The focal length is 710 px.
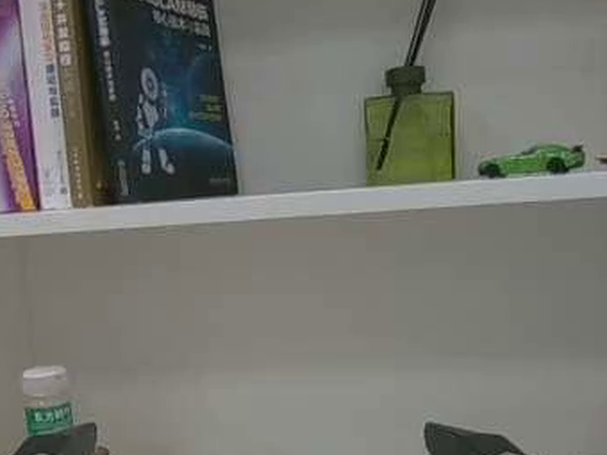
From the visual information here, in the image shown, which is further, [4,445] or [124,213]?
[4,445]

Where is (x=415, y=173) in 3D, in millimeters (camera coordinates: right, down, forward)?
(111, -53, 732)

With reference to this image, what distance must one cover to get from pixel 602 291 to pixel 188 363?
1.493 ft

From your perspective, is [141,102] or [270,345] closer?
[141,102]

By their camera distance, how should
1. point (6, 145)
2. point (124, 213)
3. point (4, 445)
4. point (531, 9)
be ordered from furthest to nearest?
1. point (531, 9)
2. point (4, 445)
3. point (6, 145)
4. point (124, 213)

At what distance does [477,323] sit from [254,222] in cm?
26.6

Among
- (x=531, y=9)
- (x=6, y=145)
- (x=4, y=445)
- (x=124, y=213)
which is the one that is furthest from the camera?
(x=531, y=9)

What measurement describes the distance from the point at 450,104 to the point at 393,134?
6.2cm

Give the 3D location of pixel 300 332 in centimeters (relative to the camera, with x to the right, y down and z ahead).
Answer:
(-0.4, 11.9, 79.0)

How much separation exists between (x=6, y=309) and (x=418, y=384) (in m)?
0.462

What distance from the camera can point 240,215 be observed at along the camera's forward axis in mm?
514

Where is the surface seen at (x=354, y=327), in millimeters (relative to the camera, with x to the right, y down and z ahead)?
(55, 112, 787)

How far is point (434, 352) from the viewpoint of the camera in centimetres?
78.7

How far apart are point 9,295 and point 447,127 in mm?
497

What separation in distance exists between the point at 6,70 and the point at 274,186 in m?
0.283

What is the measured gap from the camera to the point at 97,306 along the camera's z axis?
0.794 m

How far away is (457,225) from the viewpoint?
0.776 meters

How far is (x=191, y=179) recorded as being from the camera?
0.677 metres

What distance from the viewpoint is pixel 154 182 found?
2.026 feet

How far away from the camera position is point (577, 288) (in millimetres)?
777

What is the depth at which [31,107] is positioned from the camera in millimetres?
606

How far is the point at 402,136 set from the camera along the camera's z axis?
2.414 feet
